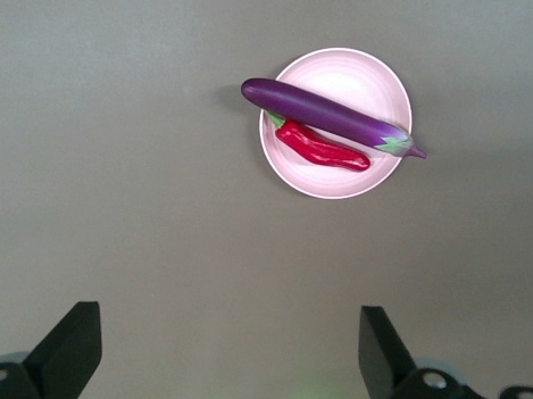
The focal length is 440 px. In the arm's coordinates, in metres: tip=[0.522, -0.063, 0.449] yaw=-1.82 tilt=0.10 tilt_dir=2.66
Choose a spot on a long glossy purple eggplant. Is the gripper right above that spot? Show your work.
Long glossy purple eggplant: pixel (296, 104)
Going straight down, the gripper lands at: (257, 150)
Offset right in the picture ≈ 0.048 m
Offset up in the picture ≈ 0.066 m
Picture right, in the arm's axes = (cos(yaw), sin(yaw)) = (cos(-1.82), sin(-1.82)) = (-0.247, -0.969)
Picture up, in the arm's axes = (-sin(yaw), cos(yaw)) = (0.969, -0.247)
Move = offset right · picture right + offset up · picture up = 0.048 · (-0.247, -0.969) + 0.066 · (0.969, -0.247) = (0.052, -0.063) m
Target = tip + move = (0.522, -0.063) + (0.052, -0.063) = (0.574, -0.126) m
Distance to move = √(0.052² + (-0.063)²) = 0.082 m
Lined up (within 0.02 m)? 0.082 ≥ 0.02, so no
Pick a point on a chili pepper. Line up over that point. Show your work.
Chili pepper: pixel (306, 142)
Going straight down, the gripper lands at: (257, 150)
Offset right in the picture ≈ 0.063 m
Offset up in the picture ≈ 0.017 m
Picture right, in the arm's axes = (cos(yaw), sin(yaw)) = (cos(-1.82), sin(-1.82)) = (-0.247, -0.969)
Picture up, in the arm's axes = (-sin(yaw), cos(yaw)) = (0.969, -0.247)
Move = offset right · picture right + offset up · picture up = 0.063 · (-0.247, -0.969) + 0.017 · (0.969, -0.247) = (0.001, -0.065) m
Target = tip + move = (0.522, -0.063) + (0.001, -0.065) = (0.523, -0.128) m
Distance to move = √(0.001² + (-0.065)²) = 0.065 m
Lined up before moving (within 0.02 m)? 0.065 ≥ 0.02, so no
